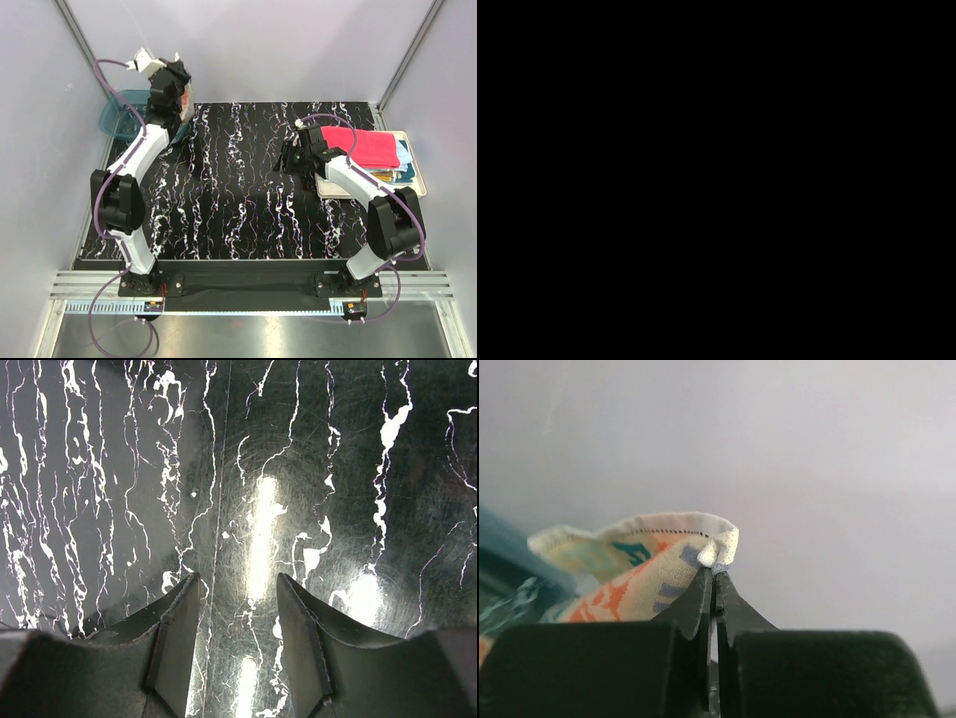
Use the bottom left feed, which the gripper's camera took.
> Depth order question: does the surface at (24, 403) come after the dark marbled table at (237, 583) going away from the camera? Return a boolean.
True
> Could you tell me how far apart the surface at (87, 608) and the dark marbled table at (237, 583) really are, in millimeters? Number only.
243
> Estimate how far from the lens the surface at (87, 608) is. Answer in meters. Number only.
0.394
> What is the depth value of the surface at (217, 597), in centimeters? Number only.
29.1
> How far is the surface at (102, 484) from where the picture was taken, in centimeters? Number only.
32.5
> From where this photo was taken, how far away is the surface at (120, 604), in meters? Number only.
0.361
